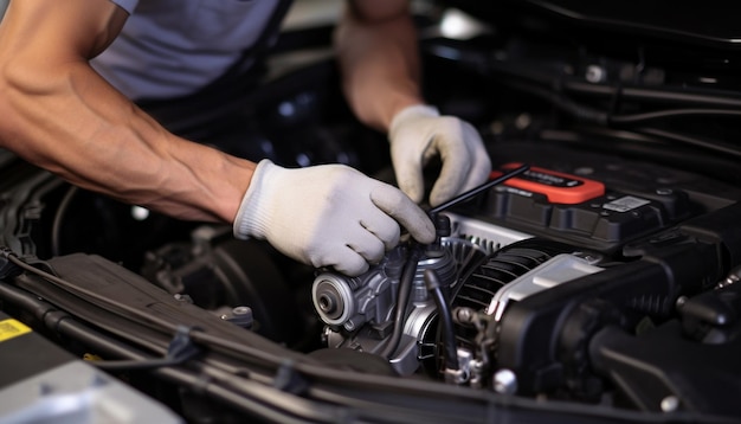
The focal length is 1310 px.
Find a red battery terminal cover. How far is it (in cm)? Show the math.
Pixel: (554, 185)
Opposite edges: (491, 172), (604, 193)
Span in pixels = √((604 − 491)² + (193 − 172)²) = 115 px
True span ≈ 11.7 cm
Distance from the camera = focal length × true span ÷ span in pixels = 1310 × 11.7 ÷ 115 = 133.3 cm
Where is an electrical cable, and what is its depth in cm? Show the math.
Pixel: (403, 301)
Opposite edges: (388, 358), (416, 244)
Span in pixels = √((416 − 388)² + (358 − 244)²) = 117 px
True span ≈ 11.0 cm
Distance from the camera = focal length × true span ÷ span in pixels = 1310 × 11.0 ÷ 117 = 123.2 cm
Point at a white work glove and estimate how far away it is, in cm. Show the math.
Pixel: (328, 214)
Opposite edges: (243, 203), (432, 229)
Span in pixels = √((432 − 243)² + (229 − 203)²) = 191 px
True span ≈ 18.3 cm
Distance from the camera = focal length × true span ÷ span in pixels = 1310 × 18.3 ÷ 191 = 125.5 cm
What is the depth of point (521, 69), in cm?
168.9
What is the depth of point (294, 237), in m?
1.251
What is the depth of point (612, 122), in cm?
153.7
